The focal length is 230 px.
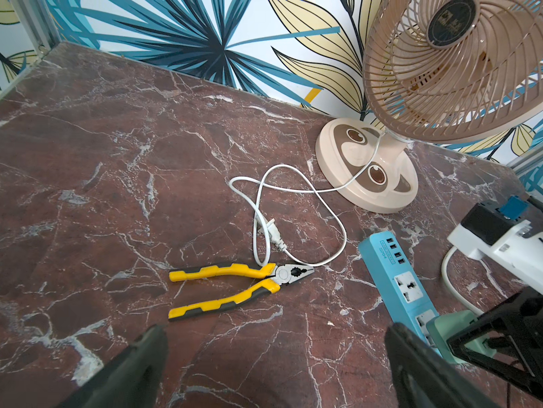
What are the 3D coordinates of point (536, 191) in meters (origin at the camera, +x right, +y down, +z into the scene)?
(0.766, -0.034, 0.641)

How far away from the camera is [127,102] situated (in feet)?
1.253

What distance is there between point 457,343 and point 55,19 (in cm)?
75.8

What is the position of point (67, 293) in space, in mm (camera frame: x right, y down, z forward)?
(-205, 84, 233)

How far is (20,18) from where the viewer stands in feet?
1.285

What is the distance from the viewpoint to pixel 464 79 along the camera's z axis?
264mm

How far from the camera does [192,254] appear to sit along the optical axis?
28.5 cm

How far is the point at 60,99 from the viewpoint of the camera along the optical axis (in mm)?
349

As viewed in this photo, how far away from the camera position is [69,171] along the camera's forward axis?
297 millimetres

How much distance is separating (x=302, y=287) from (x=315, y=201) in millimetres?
138

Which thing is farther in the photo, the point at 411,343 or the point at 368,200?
the point at 368,200

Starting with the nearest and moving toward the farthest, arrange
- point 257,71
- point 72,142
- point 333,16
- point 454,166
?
point 72,142 < point 333,16 < point 257,71 < point 454,166

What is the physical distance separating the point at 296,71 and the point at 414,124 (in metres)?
0.281

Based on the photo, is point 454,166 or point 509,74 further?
point 454,166

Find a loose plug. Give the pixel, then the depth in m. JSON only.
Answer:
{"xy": [276, 238], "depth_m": 0.311}

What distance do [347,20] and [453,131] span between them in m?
0.285

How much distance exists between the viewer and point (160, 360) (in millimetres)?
91

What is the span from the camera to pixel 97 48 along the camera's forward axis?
0.454 metres

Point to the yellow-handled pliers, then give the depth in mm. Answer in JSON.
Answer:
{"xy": [257, 293], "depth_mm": 266}
